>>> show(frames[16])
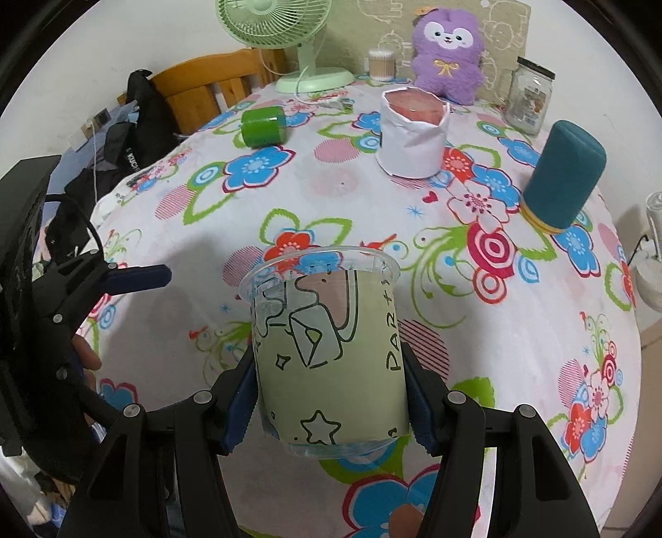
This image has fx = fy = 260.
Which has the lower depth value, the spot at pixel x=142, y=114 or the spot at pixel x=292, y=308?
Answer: The spot at pixel x=292, y=308.
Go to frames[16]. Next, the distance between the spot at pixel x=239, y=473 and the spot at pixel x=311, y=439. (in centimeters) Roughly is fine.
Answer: 9 centimeters.
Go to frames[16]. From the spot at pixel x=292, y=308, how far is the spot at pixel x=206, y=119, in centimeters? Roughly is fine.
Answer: 94 centimeters.
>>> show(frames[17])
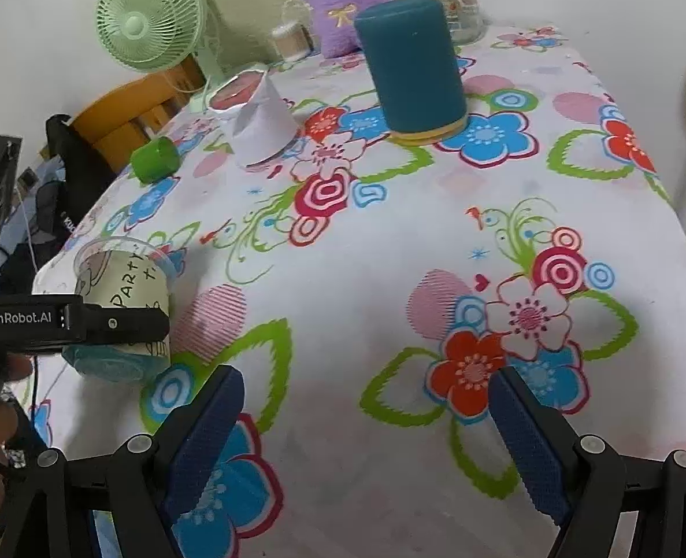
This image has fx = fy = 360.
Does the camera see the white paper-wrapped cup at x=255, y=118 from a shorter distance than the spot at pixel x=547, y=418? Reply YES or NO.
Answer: NO.
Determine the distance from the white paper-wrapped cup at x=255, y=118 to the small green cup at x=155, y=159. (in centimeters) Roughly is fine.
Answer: 18 centimeters.
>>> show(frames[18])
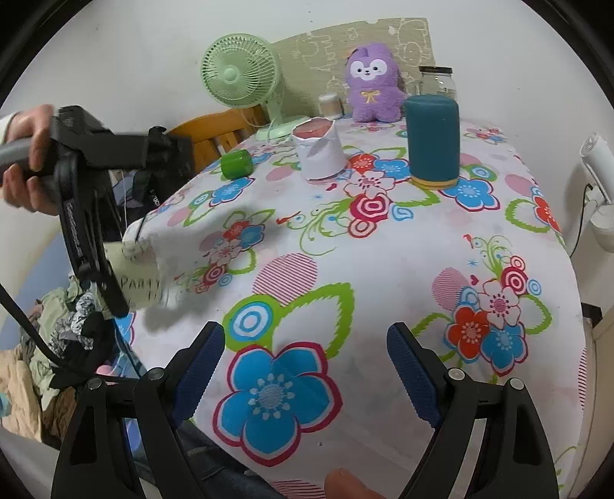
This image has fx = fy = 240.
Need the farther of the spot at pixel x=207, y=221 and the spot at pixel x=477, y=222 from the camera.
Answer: The spot at pixel x=207, y=221.
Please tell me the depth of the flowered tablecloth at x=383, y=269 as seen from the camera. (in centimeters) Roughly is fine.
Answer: 18 centimeters.
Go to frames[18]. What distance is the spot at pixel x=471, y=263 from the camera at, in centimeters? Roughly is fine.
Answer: 16 centimeters.
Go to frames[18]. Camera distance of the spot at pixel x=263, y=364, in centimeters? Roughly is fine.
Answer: 15 centimeters.
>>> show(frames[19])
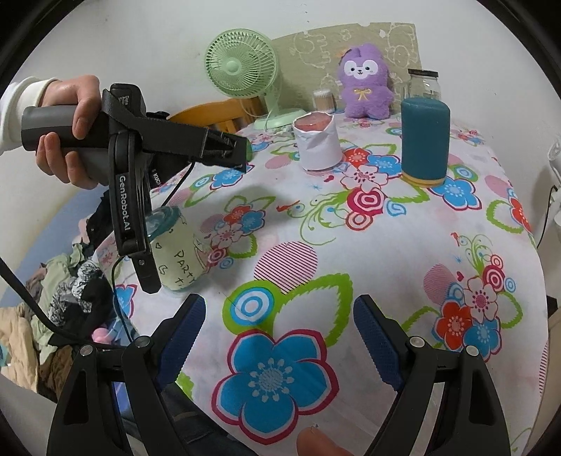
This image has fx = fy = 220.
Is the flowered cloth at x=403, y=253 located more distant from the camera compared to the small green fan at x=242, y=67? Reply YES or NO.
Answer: NO.
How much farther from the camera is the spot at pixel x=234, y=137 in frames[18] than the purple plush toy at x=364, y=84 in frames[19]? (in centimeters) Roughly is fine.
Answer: 39 centimeters.
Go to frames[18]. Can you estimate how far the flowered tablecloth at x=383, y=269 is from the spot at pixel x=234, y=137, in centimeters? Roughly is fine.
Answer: 83 centimeters.
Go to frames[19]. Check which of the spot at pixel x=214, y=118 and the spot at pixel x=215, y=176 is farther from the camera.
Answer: The spot at pixel x=214, y=118.
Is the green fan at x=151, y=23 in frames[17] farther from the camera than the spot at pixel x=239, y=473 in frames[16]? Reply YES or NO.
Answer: YES.
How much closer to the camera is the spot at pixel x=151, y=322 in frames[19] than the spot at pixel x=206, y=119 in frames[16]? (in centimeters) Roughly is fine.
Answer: 51 centimeters.
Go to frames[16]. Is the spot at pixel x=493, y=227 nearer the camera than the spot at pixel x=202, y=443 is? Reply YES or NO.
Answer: NO.
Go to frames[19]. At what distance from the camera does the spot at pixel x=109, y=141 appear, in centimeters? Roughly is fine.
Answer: 10 centimeters.
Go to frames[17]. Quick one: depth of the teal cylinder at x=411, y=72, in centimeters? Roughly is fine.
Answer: 21 centimeters.
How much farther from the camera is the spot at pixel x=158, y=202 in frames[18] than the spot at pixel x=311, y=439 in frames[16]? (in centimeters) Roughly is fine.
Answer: 83 centimeters.
